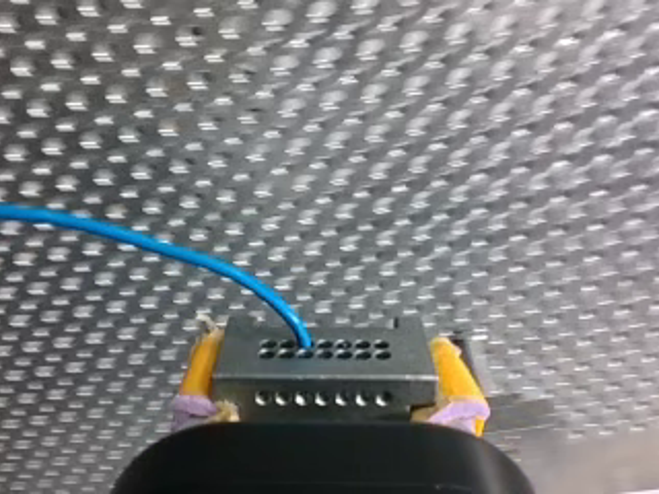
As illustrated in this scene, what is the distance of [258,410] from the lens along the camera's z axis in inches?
4.67

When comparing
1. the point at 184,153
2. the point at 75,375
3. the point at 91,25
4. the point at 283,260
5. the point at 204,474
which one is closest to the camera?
the point at 204,474

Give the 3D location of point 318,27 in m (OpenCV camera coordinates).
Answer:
(-0.005, -0.099, 0.283)

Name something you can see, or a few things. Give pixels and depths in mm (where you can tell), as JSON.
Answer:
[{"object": "dimpled steel table", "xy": [519, 155], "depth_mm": 313}, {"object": "connector", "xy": [291, 375], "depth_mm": 116}, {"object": "blue cable", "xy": [87, 229]}]

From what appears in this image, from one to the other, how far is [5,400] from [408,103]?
1.036 feet

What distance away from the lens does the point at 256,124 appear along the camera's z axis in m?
0.30

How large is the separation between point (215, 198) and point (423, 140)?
0.11 metres

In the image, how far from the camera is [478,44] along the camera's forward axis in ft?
0.94

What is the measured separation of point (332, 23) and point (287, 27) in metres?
0.02

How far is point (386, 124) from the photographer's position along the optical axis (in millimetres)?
306

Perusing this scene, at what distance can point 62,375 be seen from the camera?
0.39m

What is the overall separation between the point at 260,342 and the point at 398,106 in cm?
20.1

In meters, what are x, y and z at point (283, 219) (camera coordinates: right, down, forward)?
(-0.025, -0.015, 0.332)

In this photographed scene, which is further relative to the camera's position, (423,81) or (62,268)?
(62,268)

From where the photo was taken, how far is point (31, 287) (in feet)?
1.16

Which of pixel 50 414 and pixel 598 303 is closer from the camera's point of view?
pixel 598 303

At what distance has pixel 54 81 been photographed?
0.30 metres

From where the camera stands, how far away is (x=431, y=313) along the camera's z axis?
362 millimetres
